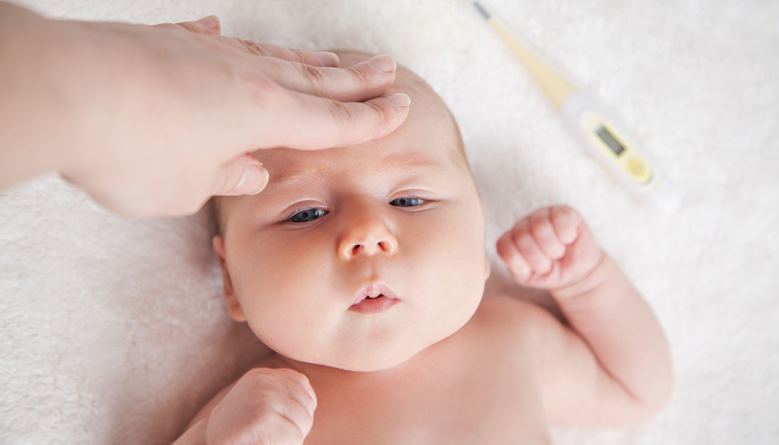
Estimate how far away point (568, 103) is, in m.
0.59
